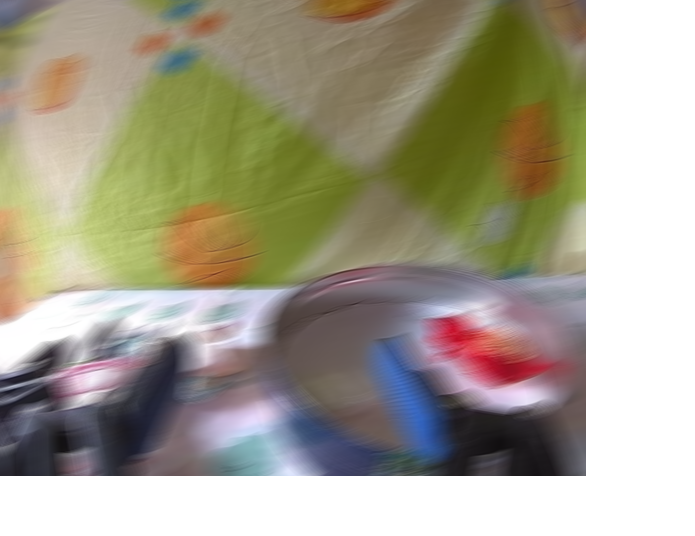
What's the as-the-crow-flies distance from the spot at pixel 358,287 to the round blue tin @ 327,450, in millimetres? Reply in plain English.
I get 232 millimetres.
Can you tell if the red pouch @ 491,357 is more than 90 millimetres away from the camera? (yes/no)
yes
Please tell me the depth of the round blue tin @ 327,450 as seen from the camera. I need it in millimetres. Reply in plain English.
122 millimetres or so.
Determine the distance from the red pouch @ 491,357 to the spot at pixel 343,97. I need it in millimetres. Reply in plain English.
About 340 millimetres, straight-line.
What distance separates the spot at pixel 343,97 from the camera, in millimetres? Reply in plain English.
Maybe 349 millimetres.
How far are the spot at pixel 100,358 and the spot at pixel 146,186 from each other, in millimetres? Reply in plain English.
They're about 267 millimetres apart.
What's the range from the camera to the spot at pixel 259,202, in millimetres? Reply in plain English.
Looks like 398 millimetres.
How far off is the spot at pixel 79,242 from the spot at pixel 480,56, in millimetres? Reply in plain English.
Roughly 769 millimetres.
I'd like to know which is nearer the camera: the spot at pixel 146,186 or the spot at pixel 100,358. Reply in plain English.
The spot at pixel 100,358, I think.
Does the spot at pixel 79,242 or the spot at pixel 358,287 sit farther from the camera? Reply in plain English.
My answer is the spot at pixel 79,242.
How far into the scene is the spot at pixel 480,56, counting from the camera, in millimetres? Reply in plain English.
Around 303 millimetres.
